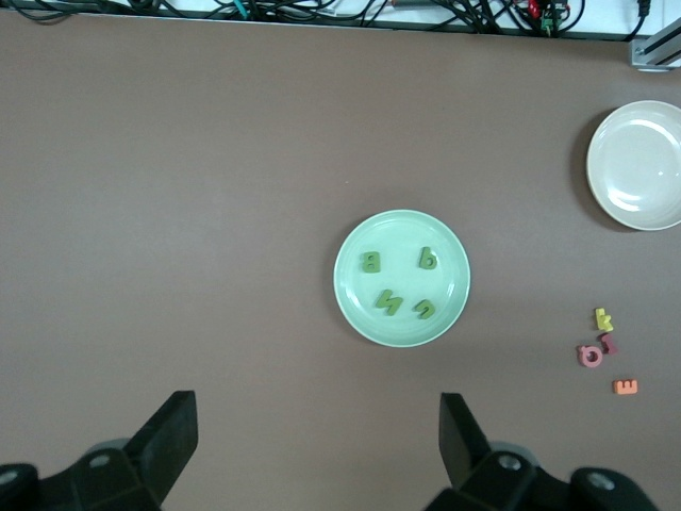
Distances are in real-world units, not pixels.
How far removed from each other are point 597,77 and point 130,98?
722mm

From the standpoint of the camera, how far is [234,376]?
608 millimetres

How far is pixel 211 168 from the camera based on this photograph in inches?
23.98

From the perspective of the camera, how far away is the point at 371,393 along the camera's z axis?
0.62 meters

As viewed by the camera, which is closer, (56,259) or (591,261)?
(56,259)

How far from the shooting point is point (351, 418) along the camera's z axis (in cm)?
61.9

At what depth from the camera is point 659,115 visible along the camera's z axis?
25.26 inches

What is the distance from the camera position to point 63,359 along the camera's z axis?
592mm

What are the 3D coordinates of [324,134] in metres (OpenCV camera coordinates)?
(-0.030, -0.189, 0.621)

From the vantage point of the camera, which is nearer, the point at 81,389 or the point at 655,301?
the point at 81,389

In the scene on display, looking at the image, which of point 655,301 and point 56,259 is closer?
point 56,259

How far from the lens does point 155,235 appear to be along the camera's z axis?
23.73 inches

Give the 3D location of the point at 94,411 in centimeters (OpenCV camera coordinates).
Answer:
(-36.3, 22.0, 59.5)

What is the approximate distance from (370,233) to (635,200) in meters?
0.42

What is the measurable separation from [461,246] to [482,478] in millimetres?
528

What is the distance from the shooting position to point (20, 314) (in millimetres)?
589

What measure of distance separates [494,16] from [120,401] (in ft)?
2.65
